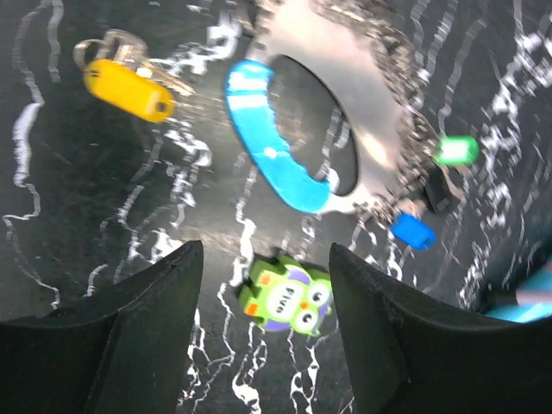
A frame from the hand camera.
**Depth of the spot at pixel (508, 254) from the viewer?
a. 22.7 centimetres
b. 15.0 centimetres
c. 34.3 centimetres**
c

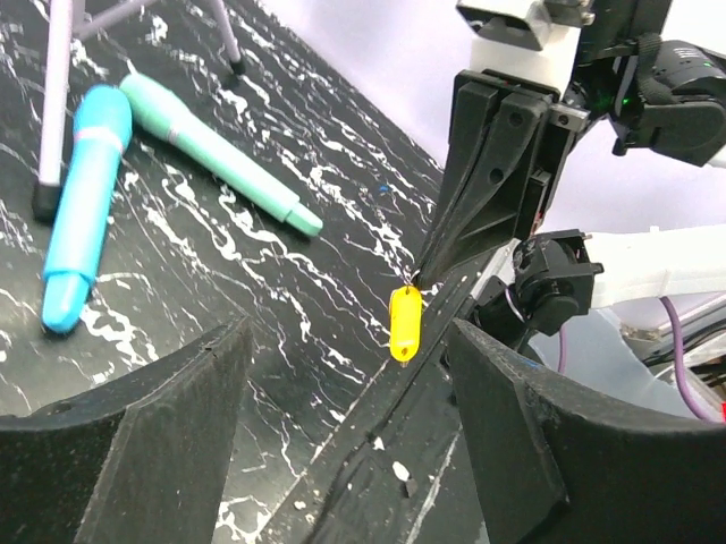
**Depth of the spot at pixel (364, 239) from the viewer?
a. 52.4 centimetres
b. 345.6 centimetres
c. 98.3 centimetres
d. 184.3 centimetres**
a

